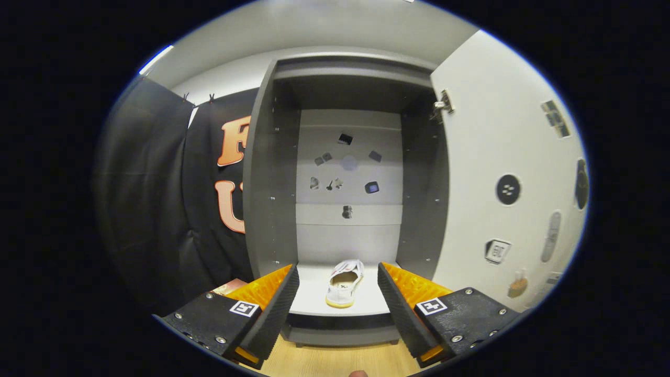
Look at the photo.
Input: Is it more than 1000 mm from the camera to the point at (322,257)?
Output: no
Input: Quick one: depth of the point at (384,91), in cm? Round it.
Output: Roughly 33 cm.
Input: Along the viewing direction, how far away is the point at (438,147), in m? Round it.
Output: The camera is 0.29 m from the point at (438,147).
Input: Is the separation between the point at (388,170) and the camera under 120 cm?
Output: yes
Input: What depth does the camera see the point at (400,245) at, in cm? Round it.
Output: Roughly 50 cm.
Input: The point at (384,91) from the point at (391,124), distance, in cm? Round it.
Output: Around 21 cm, point to point.
